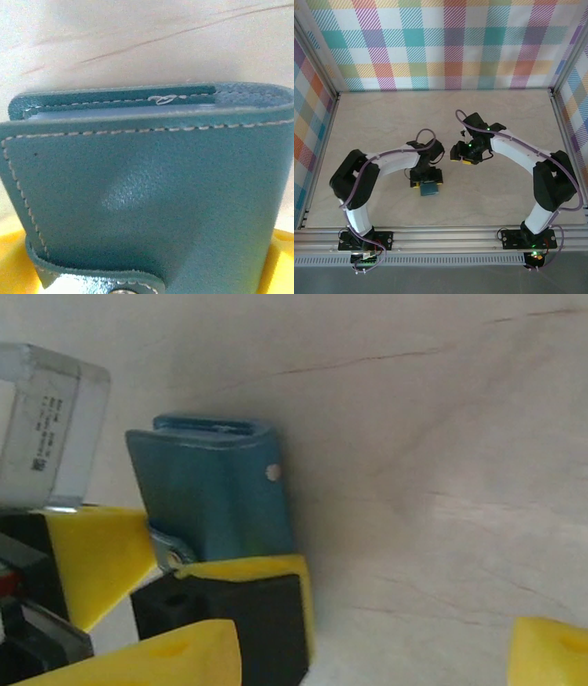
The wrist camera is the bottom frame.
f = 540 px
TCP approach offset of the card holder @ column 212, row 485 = 10 centimetres
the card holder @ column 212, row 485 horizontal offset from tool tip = 6 centimetres left
